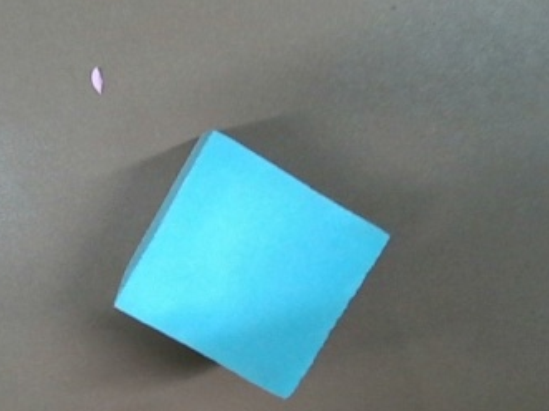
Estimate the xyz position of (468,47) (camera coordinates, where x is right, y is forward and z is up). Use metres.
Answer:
(0.070, 0.254, 0.057)

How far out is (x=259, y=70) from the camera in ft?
0.798

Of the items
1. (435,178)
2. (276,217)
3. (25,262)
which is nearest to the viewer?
(276,217)

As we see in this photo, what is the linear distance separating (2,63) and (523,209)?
20.4 centimetres

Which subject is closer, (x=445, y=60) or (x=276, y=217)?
(x=276, y=217)

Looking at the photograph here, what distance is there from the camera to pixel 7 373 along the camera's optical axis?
238 mm

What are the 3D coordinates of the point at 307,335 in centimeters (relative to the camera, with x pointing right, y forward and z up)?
(1.0, 19.3, -3.9)

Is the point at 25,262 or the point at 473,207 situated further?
the point at 473,207

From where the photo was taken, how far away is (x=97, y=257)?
0.240 metres

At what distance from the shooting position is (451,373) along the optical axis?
0.265 metres

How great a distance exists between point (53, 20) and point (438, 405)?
0.692 ft

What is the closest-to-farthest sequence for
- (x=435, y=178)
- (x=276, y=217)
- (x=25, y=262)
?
(x=276, y=217) < (x=25, y=262) < (x=435, y=178)

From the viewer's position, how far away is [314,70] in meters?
0.246

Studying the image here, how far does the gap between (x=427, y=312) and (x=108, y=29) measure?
6.40 inches

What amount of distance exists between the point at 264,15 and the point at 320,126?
45mm

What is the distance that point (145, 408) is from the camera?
24.8 centimetres

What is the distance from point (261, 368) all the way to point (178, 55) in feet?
0.387

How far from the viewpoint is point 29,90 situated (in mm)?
231

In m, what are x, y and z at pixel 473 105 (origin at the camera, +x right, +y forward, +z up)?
(0.073, 0.257, 0.037)

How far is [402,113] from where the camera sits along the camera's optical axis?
0.829ft

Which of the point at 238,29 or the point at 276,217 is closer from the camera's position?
the point at 276,217

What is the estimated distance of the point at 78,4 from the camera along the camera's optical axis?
231mm

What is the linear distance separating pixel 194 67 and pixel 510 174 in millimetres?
126
